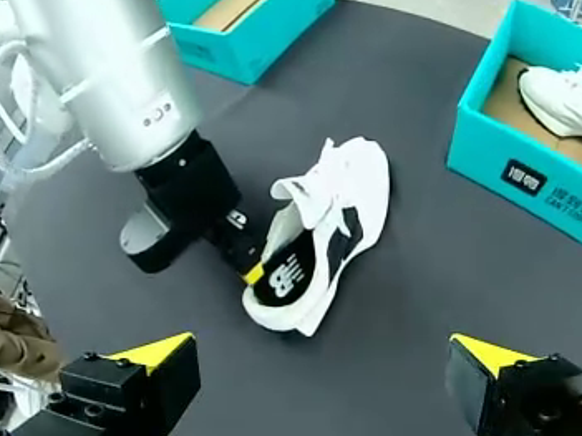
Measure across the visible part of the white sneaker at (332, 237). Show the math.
Physical size ≈ 13.3 cm
Endpoints: (272, 222), (369, 247)
Apparent size = √((369 − 272)² + (247 − 222)²) = 100 px
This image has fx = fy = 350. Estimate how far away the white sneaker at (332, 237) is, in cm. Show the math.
Distance from the camera = focal length × physical size / apparent size = 350 × 13.3 / 100 = 46.5 cm
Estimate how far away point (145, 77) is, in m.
0.197
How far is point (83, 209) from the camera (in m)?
0.630
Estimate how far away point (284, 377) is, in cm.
43.1
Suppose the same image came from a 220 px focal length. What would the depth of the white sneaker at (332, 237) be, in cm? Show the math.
Distance from the camera = focal length × physical size / apparent size = 220 × 13.3 / 100 = 29.3 cm
